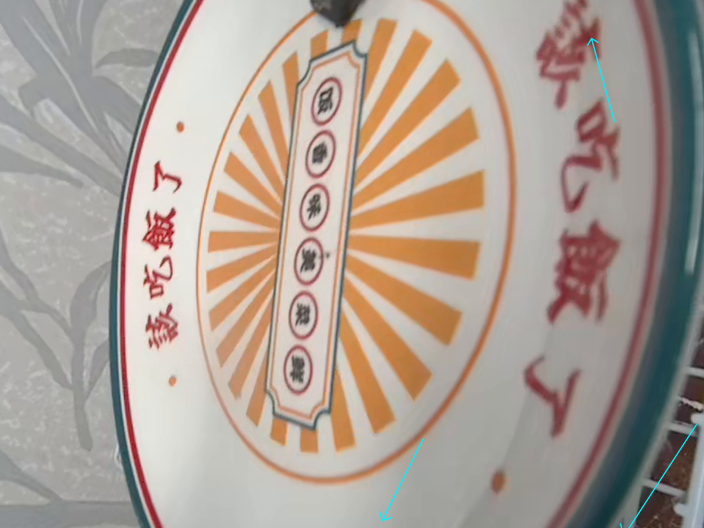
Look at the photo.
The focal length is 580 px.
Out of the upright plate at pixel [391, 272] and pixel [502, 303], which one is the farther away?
the upright plate at pixel [391, 272]

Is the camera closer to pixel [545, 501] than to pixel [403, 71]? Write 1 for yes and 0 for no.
1

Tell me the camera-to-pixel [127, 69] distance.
57.4cm

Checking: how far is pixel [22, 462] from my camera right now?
50.9cm

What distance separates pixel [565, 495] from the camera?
8.9cm

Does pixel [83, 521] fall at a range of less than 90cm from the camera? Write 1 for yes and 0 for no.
1

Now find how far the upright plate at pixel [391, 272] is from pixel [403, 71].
4.4cm

